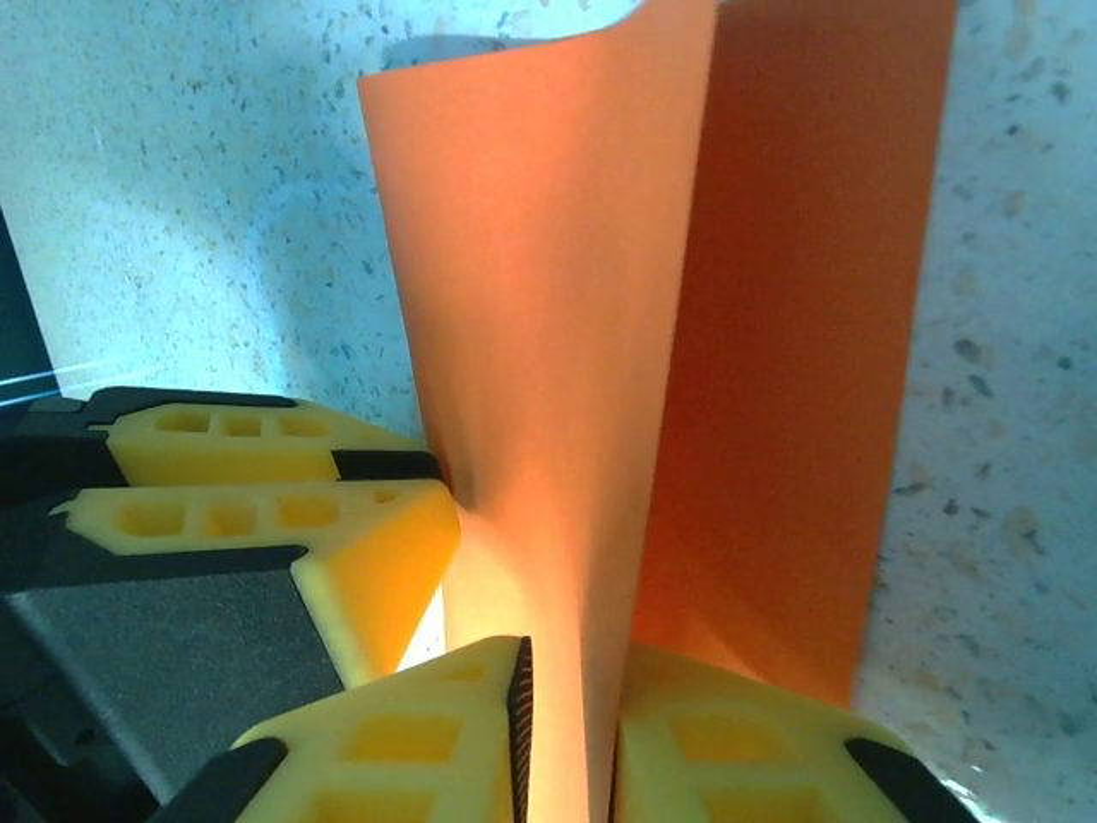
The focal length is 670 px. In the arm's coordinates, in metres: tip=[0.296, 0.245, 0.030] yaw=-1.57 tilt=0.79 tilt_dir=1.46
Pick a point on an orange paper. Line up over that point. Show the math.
Orange paper: pixel (535, 167)
Where the gripper would land: (650, 603)
Error right in the picture ~ -0.024 m
Error up in the picture ~ 0.064 m
Picture right, in the arm's axes = (cos(yaw), sin(yaw)) = (cos(-1.57), sin(-1.57)) = (0.001, -1.000)
Picture up, in the arm's axes = (-sin(yaw), cos(yaw)) = (1.000, 0.001)
Move = error right * picture right + error up * picture up = -0.024 * (0.001, -1.000) + 0.064 * (1.000, 0.001) = (0.064, 0.024) m
Goal = tip + move = (0.296, 0.245) + (0.064, 0.024) = (0.360, 0.269) m
Length of the move = sqrt(0.064**2 + 0.024**2) = 0.068 m
Lined up before moving (within 0.02 m)? 0.068 >= 0.02, so no
